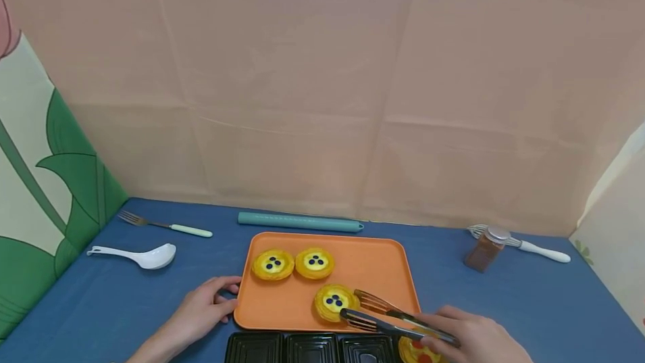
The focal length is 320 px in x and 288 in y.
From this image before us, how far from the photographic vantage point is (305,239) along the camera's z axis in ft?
2.085

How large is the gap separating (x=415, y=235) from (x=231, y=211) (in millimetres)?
416

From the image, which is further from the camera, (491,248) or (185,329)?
(491,248)

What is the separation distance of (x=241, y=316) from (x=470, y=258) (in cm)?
44.6

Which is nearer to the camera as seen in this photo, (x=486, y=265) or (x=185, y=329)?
(x=185, y=329)

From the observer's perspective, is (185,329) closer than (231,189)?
Yes

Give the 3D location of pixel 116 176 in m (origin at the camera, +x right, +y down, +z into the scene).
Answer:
(-0.419, -0.010, 0.666)

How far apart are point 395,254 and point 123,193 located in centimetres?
59.1

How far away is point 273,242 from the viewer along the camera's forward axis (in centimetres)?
61.8

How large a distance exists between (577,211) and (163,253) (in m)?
0.876

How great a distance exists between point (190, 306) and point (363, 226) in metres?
0.391

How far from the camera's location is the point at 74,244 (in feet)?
1.862

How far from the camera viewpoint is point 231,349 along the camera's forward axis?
45.1 centimetres

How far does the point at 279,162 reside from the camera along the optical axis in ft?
2.064

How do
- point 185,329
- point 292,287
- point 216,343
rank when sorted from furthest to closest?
point 292,287, point 216,343, point 185,329

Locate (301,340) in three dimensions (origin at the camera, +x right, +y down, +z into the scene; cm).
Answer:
(-3.2, 26.9, 47.2)

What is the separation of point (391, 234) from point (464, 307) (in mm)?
216

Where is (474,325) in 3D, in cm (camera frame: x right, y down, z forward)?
(18.4, 19.2, 37.0)

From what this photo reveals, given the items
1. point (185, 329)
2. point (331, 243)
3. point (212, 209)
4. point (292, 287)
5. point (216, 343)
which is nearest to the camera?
point (185, 329)

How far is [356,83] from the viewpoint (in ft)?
1.684

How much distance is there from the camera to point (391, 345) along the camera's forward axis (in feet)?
1.554

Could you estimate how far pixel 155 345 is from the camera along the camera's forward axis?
0.367m

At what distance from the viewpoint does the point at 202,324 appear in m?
0.412
